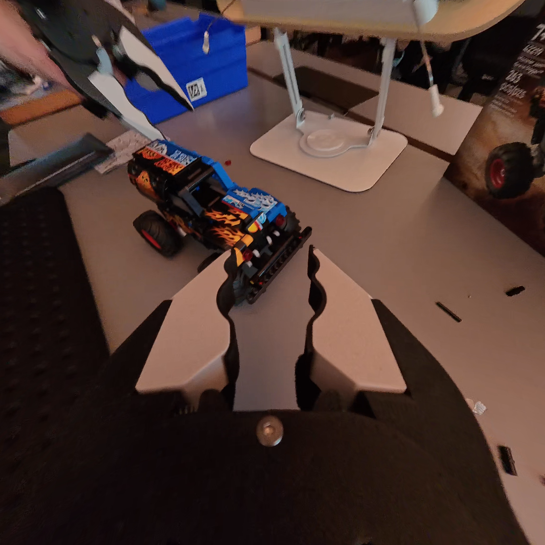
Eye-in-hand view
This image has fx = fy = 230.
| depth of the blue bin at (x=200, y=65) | 0.468 m |
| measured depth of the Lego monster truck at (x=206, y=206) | 0.212 m |
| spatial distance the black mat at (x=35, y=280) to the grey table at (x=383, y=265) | 0.402 m |
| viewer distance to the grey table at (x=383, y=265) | 0.257 m |
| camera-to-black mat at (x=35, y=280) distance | 0.267 m |
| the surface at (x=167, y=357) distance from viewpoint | 0.069 m |
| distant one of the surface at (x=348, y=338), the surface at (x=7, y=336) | the surface at (x=7, y=336) |
